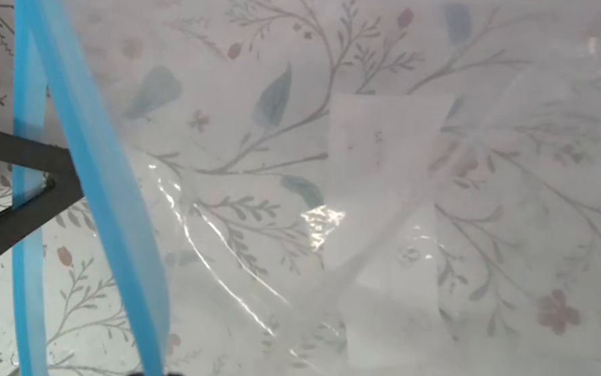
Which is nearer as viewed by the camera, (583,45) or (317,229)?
(317,229)

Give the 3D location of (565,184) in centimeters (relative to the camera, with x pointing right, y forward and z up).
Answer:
(11.6, 26.1, 0.4)

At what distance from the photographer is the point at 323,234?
236 mm

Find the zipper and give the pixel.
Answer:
(106,168)

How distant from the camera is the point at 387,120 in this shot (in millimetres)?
243

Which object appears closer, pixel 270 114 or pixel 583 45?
pixel 270 114

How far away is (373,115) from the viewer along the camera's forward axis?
9.52 inches

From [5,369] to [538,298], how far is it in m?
0.254

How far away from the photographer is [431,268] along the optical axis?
0.247m

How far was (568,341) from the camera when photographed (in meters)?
0.260

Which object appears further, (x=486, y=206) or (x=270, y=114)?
(x=486, y=206)

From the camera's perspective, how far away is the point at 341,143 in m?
0.238

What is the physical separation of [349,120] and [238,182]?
0.061 meters

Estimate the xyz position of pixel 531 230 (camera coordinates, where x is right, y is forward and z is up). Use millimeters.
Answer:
(100, 257, -16)

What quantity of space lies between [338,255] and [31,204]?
14.5 cm

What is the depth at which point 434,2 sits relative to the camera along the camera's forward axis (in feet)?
0.815

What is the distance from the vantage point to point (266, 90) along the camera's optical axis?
0.230 m

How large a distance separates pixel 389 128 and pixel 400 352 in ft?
0.322

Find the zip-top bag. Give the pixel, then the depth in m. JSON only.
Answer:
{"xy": [499, 204], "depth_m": 0.254}
